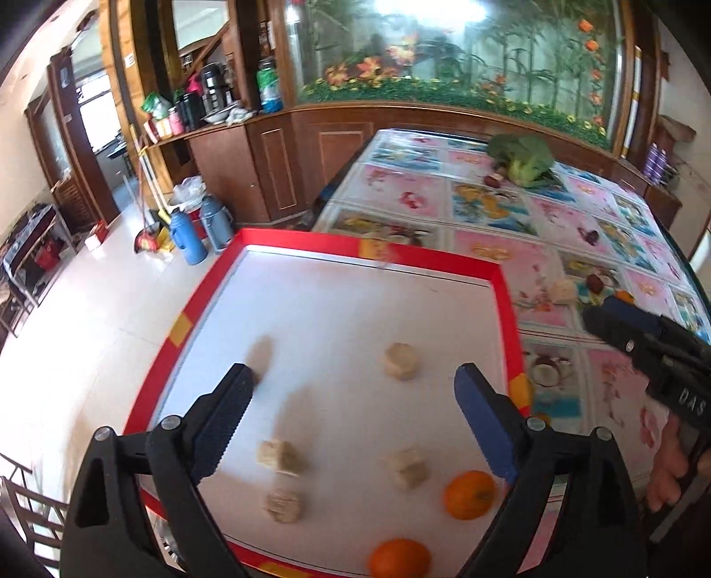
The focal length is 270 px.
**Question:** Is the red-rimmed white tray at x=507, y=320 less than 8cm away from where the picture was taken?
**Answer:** No

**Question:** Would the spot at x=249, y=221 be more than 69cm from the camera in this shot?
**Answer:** Yes

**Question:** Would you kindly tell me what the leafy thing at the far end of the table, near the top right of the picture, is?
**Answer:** It is a leafy green vegetable.

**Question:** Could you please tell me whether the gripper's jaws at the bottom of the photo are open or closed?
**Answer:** Open, holding nothing

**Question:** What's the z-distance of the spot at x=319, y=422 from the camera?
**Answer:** 15.4cm

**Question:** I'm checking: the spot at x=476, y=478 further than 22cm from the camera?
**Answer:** No

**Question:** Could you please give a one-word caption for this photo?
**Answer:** Robotics

